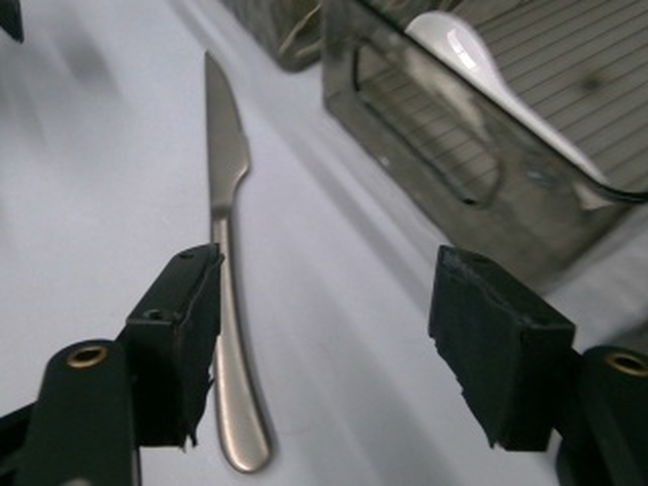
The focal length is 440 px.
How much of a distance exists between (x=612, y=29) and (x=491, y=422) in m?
0.286

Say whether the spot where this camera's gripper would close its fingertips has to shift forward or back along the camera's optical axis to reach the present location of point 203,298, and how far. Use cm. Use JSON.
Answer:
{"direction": "back", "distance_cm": 3.1}

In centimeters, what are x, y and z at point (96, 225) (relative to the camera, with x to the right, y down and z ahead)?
(-11.2, -0.8, 20.7)

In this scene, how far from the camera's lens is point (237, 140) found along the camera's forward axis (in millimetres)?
228

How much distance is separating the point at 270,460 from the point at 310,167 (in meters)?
0.134

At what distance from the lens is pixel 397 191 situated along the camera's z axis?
8.38 inches

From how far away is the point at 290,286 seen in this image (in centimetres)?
18.9

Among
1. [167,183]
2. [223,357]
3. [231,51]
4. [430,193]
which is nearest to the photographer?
[223,357]

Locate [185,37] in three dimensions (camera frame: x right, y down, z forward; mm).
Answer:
(-90, -134, 278)

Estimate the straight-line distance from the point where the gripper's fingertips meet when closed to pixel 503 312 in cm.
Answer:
4.8

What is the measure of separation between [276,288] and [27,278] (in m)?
0.118

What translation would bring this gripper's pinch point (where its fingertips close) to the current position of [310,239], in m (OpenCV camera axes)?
(-0.005, -0.008, 0.087)

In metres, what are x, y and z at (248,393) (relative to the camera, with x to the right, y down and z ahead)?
(-0.029, 0.057, 0.165)

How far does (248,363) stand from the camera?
6.77 inches

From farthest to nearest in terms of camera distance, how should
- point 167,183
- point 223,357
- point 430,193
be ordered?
point 167,183
point 430,193
point 223,357

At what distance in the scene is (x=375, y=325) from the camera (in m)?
0.179

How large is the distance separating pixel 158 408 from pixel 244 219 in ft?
0.464

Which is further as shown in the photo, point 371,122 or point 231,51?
point 231,51

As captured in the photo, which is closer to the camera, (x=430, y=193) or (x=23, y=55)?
(x=430, y=193)

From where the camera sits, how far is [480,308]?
83mm

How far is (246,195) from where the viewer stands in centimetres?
21.3

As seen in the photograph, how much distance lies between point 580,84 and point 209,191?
0.207 m

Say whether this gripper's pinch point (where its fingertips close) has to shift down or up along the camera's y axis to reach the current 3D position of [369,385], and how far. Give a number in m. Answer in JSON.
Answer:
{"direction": "down", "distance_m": 0.047}

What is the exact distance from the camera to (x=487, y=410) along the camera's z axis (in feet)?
0.263

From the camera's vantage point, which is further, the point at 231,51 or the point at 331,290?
the point at 231,51

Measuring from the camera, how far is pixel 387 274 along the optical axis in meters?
0.191

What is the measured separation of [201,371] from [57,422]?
0.103 feet
